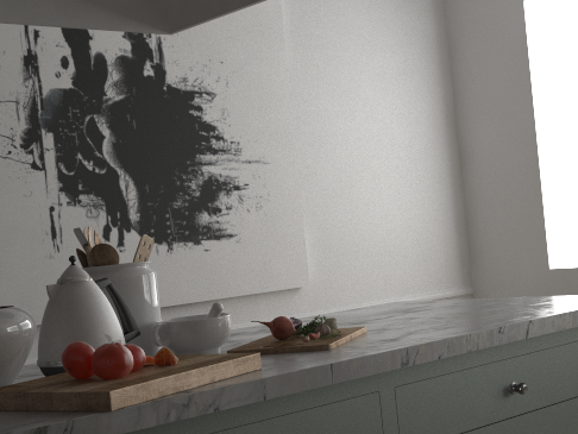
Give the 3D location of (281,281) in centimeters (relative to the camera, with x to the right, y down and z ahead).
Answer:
(-3, 27, 436)

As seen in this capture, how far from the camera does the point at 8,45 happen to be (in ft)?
11.8

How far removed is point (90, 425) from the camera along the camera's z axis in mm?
1502

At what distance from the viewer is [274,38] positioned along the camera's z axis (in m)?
4.46

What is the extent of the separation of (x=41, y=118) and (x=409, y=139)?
6.57 ft

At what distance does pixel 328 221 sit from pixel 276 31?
849 millimetres

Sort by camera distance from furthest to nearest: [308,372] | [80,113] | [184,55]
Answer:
[184,55]
[80,113]
[308,372]

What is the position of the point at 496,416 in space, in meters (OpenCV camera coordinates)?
(0.45, 0.44, 2.30)

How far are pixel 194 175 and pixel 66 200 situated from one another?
587 millimetres

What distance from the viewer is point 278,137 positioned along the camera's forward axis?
14.5 ft

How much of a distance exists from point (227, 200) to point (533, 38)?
1786 mm

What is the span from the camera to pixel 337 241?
4666mm

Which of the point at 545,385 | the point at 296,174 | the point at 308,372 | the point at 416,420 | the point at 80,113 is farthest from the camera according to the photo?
the point at 296,174

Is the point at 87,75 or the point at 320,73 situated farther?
the point at 320,73

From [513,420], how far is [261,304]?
6.85 ft

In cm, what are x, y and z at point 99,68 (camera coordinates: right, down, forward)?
(-69, -54, 385)

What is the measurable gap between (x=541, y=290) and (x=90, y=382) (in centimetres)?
367

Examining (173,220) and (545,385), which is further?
(173,220)

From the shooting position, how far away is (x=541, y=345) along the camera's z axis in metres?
2.43

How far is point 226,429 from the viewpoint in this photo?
1787 mm

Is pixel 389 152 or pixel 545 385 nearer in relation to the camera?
pixel 545 385

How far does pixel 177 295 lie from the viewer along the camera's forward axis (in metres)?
4.00

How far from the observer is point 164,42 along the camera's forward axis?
4063mm
